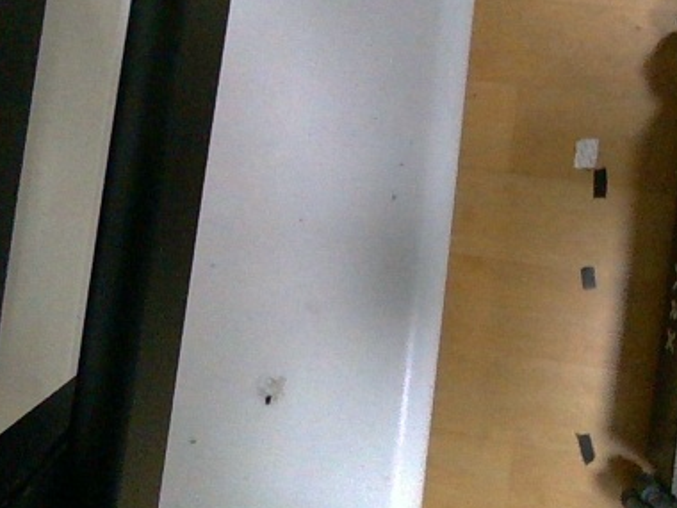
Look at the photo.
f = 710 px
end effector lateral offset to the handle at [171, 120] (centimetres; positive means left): 2.9
